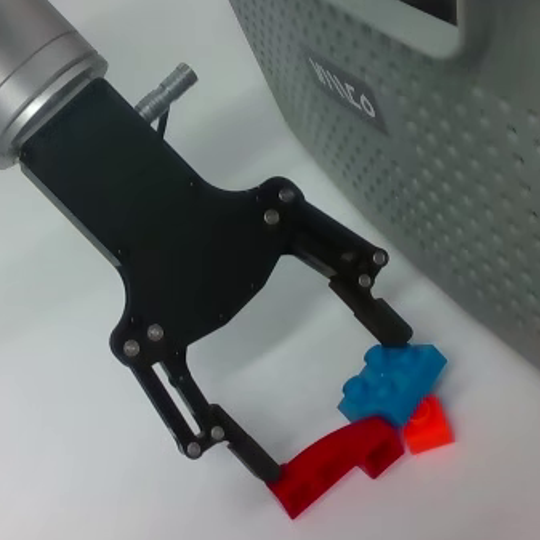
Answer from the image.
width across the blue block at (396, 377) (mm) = 23
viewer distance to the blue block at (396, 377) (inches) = 13.8
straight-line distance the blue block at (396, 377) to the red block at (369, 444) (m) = 0.027
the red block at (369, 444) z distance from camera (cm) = 34.0
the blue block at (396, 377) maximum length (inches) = 1.3
